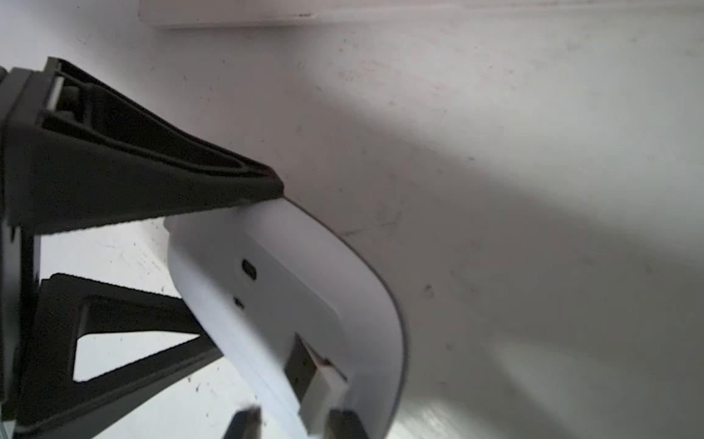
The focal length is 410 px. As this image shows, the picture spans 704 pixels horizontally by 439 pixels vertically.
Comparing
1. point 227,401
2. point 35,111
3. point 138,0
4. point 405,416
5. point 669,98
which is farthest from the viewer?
point 138,0

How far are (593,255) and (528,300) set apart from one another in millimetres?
19

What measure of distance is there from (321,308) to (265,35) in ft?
0.37

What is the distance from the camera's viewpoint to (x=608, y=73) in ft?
0.36

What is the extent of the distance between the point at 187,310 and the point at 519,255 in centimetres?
11.7

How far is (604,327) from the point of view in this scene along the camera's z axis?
11.2 cm

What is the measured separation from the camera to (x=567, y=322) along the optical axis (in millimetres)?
115

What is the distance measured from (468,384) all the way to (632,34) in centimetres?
9.4

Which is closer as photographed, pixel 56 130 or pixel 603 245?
pixel 56 130

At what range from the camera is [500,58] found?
0.398 ft

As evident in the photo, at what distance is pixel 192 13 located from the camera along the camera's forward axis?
19.3cm

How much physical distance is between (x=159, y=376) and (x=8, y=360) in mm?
48

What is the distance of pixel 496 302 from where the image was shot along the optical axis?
0.404 ft

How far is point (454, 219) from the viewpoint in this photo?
12.8 cm

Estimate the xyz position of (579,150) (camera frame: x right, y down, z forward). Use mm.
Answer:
(56, -17, 112)

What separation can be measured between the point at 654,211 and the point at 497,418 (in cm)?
6.3

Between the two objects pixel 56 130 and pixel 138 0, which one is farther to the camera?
pixel 138 0

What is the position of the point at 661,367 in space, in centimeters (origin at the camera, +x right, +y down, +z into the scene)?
(6.8, 3.1, 10.6)

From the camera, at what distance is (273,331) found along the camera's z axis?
0.395 ft

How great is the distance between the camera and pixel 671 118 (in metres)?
0.10

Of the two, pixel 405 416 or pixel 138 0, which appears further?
pixel 138 0

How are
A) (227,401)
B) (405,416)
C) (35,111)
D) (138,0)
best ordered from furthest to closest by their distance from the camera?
(138,0) → (227,401) → (405,416) → (35,111)

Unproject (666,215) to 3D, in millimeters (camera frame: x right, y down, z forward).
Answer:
(70, -1, 105)
